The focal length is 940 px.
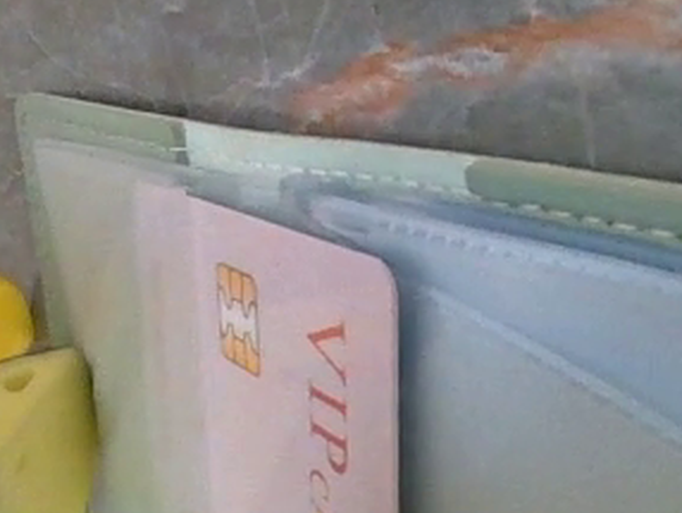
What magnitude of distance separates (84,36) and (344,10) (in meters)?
0.059

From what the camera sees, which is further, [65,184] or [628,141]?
[65,184]

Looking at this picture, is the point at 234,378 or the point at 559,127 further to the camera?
the point at 234,378

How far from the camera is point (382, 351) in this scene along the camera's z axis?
90mm

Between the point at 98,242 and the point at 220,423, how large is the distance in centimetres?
4.1

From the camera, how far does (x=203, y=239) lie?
115 mm

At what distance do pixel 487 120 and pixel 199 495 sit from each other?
2.80 inches

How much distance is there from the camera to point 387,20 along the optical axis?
0.295 feet

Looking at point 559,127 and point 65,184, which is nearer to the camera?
point 559,127

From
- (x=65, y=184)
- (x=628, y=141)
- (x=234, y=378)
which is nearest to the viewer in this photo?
(x=628, y=141)

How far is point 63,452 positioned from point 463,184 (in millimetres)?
88

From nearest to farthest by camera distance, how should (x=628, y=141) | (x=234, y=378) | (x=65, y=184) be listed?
(x=628, y=141)
(x=234, y=378)
(x=65, y=184)

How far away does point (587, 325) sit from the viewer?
75 mm

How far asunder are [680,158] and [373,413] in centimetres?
3.9

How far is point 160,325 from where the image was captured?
129 mm

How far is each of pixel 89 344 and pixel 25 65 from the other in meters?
0.048

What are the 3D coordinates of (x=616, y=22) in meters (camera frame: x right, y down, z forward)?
(0.021, -0.018, 0.071)

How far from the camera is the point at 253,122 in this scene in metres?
0.110

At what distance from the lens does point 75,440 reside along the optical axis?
14.9 cm

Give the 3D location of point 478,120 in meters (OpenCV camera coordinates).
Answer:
(0.012, -0.012, 0.084)

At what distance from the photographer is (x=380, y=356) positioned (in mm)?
90

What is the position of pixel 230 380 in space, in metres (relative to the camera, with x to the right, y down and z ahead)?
(-0.014, 0.015, 0.115)

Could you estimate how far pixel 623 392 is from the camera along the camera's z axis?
0.242ft
